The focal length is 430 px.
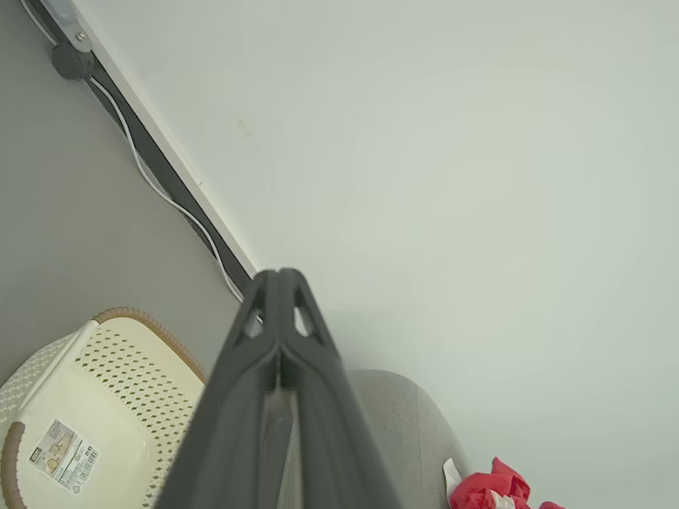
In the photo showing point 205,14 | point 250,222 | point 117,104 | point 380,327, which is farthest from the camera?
point 380,327

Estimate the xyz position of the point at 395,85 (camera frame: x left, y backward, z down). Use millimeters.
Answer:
(-72, -580, -221)

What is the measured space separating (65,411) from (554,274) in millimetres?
729

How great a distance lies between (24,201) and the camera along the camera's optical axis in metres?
0.444

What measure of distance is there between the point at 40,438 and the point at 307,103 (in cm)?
53.0

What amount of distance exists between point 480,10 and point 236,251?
503 mm

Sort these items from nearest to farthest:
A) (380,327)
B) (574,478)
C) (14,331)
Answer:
(14,331), (380,327), (574,478)

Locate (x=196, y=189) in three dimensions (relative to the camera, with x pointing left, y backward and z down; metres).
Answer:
(0.239, -0.687, -0.110)

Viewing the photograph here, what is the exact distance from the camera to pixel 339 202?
69.4 cm

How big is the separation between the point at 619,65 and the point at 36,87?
723 millimetres

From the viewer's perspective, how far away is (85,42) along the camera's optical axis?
21.03 inches

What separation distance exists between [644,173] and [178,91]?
0.648 metres

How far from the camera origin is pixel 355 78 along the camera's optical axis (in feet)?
1.892

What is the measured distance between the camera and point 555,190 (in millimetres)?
652

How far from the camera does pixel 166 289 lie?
0.630 m

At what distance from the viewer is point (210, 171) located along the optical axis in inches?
26.65

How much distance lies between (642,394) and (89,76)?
43.47 inches

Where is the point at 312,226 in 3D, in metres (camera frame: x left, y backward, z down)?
(0.047, -0.728, -0.047)

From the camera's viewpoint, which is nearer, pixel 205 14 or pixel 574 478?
pixel 205 14

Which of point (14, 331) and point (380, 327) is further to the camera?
point (380, 327)

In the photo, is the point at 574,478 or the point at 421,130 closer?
the point at 421,130

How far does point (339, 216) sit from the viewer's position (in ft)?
2.331

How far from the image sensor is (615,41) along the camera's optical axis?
1.746 feet
